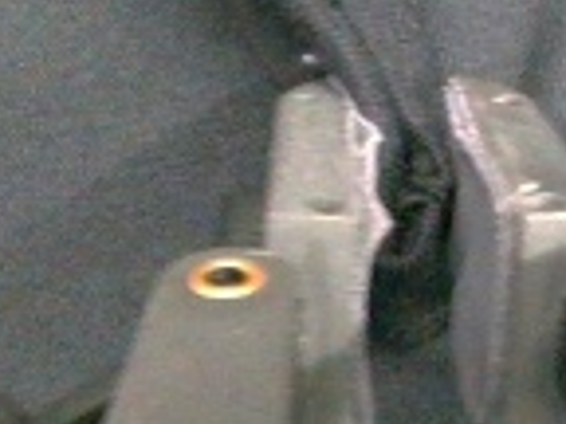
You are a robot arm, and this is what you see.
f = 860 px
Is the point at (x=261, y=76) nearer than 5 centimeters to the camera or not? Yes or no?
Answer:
no
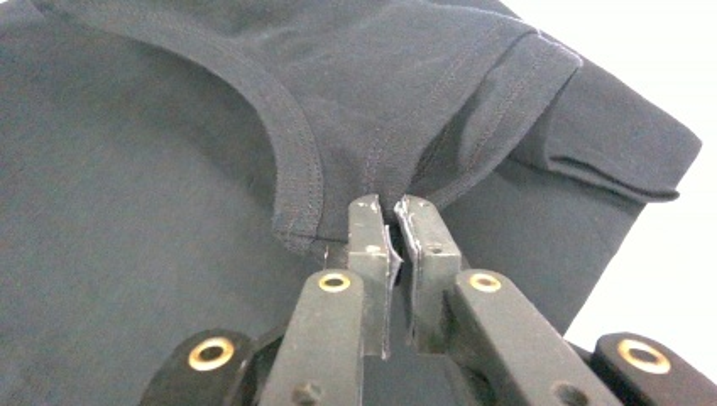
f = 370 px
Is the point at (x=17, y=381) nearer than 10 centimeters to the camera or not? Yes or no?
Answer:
no
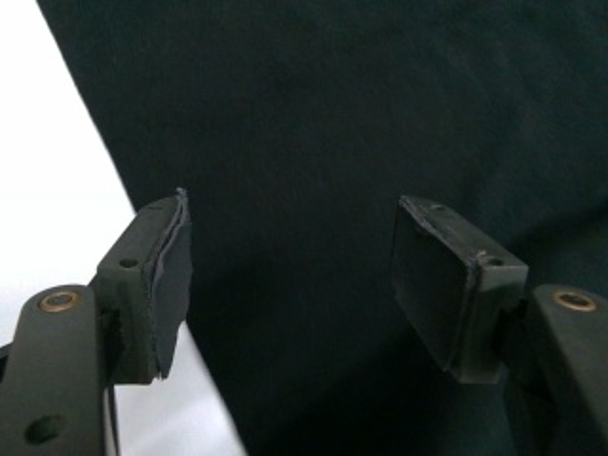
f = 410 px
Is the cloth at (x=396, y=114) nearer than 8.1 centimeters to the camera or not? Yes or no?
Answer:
no
